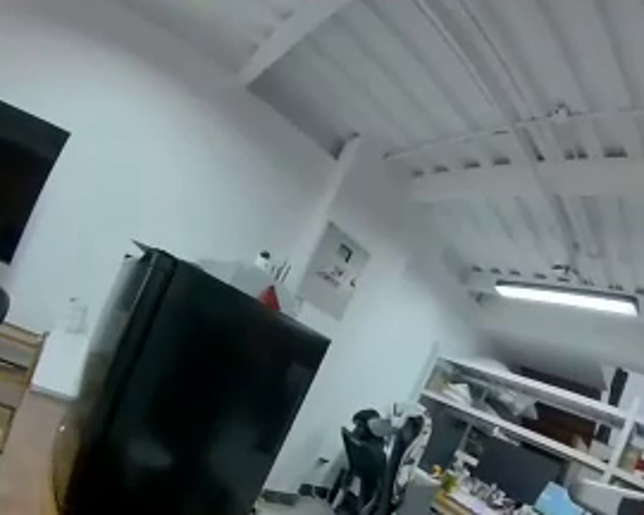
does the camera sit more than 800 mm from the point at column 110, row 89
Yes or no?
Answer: yes
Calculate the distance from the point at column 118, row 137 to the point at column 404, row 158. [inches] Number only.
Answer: 79.7
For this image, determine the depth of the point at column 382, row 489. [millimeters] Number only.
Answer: 1554
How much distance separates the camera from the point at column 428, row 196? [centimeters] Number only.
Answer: 292.4
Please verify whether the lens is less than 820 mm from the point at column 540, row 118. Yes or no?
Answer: no
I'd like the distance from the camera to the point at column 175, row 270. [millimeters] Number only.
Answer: 523
